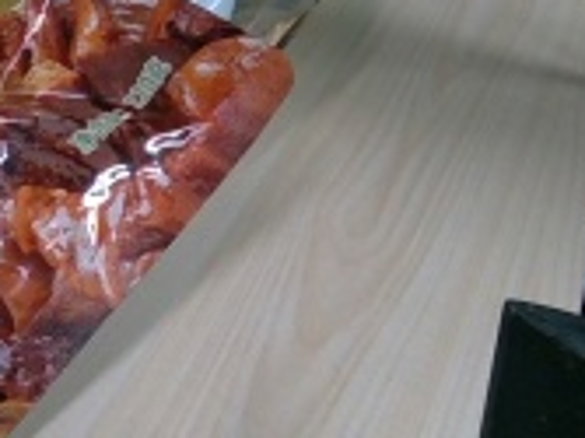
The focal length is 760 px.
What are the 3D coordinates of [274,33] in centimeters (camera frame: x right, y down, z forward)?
(-0.8, -6.4, 27.5)

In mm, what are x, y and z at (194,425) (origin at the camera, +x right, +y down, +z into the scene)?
(-24, 51, 185)

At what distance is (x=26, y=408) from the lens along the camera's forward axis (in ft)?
0.551

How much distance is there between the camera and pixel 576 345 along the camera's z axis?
0.089 metres

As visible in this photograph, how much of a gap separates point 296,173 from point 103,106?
0.077 meters

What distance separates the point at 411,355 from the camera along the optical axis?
0.221 m

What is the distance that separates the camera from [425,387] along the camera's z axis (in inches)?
8.43

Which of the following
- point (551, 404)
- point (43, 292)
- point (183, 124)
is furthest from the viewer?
point (183, 124)

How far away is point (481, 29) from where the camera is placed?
0.374 meters

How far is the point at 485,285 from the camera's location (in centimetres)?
25.0

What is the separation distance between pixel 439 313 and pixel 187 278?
0.249 feet

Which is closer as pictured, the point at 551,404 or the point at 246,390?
the point at 551,404

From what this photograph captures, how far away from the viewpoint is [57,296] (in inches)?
7.23

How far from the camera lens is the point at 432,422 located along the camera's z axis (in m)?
0.206

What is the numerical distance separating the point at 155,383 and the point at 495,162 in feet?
0.542

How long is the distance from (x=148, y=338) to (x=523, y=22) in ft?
0.870

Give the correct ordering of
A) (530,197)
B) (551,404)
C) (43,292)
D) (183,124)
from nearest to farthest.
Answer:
(551,404), (43,292), (183,124), (530,197)

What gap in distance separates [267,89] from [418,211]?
0.073 metres

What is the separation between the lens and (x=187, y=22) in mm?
228

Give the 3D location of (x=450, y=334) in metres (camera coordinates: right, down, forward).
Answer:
(0.044, 0.034, 0.231)

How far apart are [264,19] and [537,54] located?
0.155m

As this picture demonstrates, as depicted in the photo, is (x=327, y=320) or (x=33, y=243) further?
(x=327, y=320)

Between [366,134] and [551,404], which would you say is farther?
[366,134]
